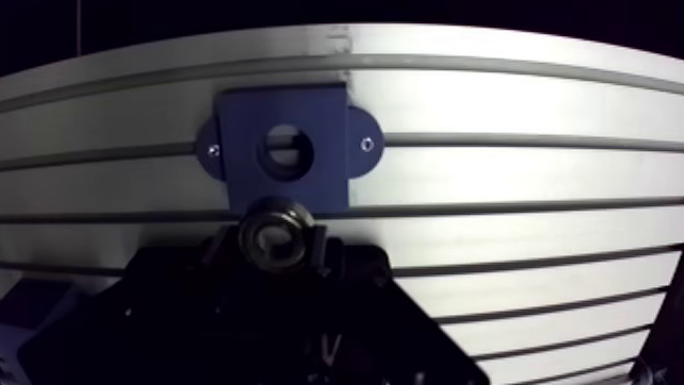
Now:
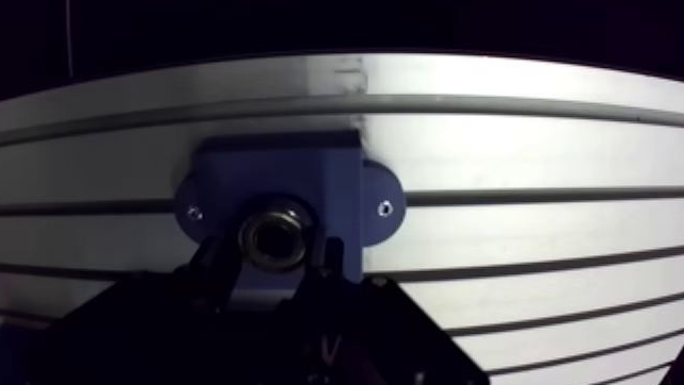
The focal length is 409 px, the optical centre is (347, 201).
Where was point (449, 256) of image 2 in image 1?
[424, 193]
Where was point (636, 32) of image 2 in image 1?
[578, 7]
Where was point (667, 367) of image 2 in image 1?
[646, 329]
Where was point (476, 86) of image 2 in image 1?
[438, 48]
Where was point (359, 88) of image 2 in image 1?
[346, 50]
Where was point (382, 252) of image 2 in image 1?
[366, 186]
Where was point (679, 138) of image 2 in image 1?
[625, 96]
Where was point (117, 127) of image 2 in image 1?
[151, 83]
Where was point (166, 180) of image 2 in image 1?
[189, 125]
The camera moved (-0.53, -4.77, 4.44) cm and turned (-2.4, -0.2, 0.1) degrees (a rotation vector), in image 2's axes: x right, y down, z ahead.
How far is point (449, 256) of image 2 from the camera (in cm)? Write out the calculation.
Match in image 1: (424, 193)
Lens distortion: small
Without the rotation = (424, 193) rotated by (2.4, 0.2, -0.1) degrees = (426, 176)
Shift in y = 176 − 256 = -80 px
Pixels from centre = 176 − 201 = -25 px
Depth = (focal length × move down − pixels from centre × move ahead) ÷ shift = (409 × (-4.77) − (-25) × 4.44) ÷ (-80) = (-1950.93 − (-111)) ÷ (-80) = -1839.93 ÷ (-80) = 23.0 cm
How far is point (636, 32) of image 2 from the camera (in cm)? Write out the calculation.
Match in image 1: (578, 7)
Lens distortion: too large to triangulate
Estimated depth ≈ 17.9 cm
